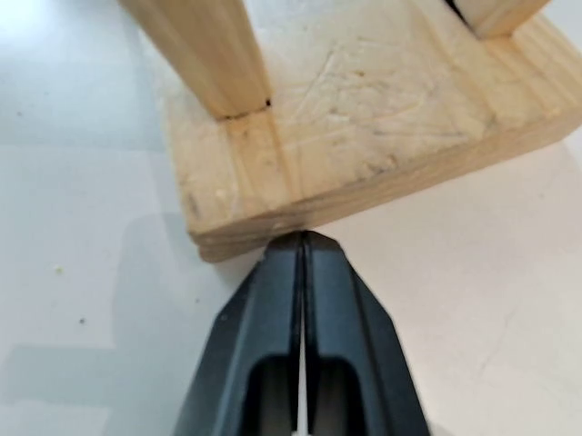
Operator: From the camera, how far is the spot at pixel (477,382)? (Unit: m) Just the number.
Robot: 0.089
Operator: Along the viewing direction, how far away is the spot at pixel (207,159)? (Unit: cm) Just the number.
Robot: 8.1
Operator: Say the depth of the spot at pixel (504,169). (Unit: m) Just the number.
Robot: 0.108
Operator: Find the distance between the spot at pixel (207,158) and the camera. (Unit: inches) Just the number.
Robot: 3.2
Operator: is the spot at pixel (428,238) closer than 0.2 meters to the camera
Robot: Yes.
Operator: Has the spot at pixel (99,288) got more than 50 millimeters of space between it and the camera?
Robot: Yes.
